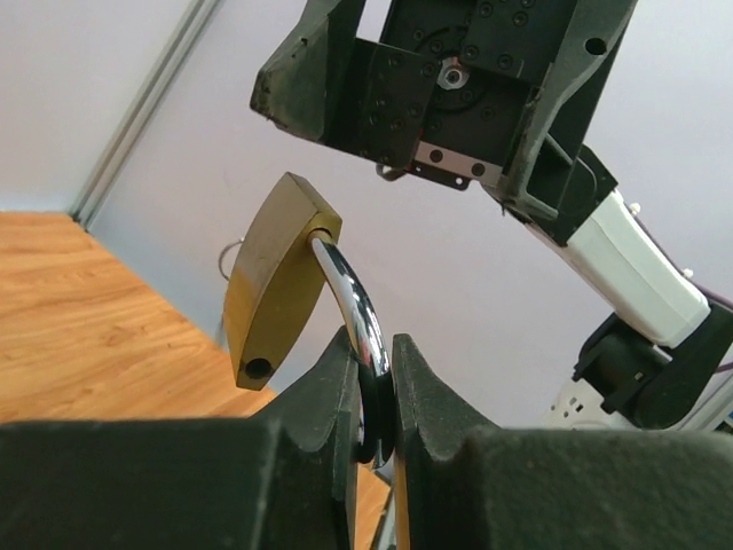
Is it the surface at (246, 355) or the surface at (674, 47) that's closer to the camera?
the surface at (246, 355)
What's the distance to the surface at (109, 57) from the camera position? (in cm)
~74.8 centimetres
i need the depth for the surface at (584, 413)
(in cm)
~47.1 centimetres
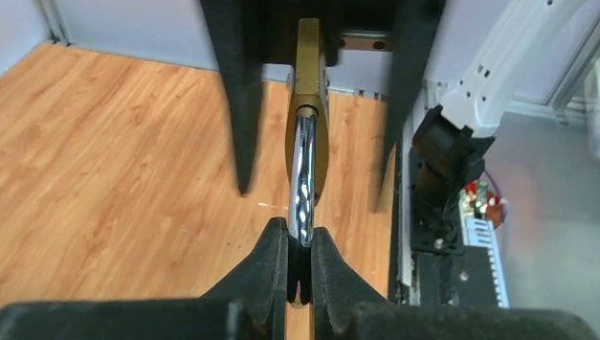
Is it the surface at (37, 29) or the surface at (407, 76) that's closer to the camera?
the surface at (407, 76)
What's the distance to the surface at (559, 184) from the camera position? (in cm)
~64.6 centimetres
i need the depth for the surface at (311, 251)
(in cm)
~11.2 centimetres
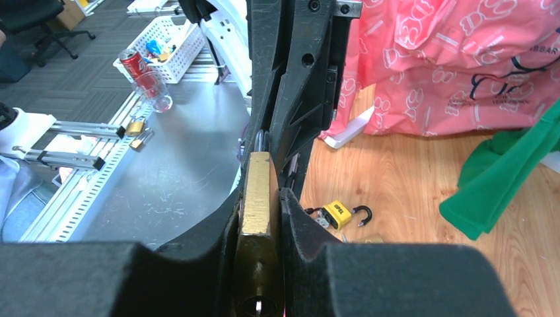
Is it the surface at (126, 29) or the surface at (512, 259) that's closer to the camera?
the surface at (512, 259)
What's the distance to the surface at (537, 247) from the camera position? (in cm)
~46.1 centimetres
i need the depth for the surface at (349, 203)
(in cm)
~56.4 centimetres
